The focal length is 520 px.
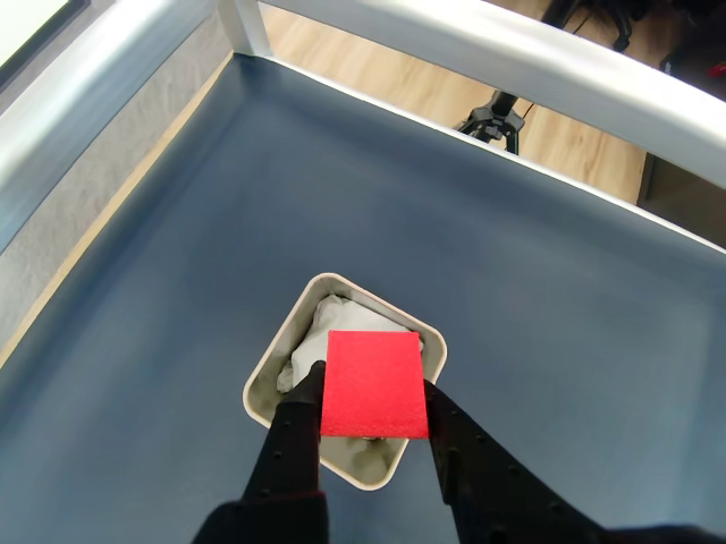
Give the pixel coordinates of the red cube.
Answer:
(373,382)

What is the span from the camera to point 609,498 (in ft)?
0.829

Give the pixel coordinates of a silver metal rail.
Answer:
[477,45]

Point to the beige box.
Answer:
[264,380]

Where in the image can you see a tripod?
[496,113]
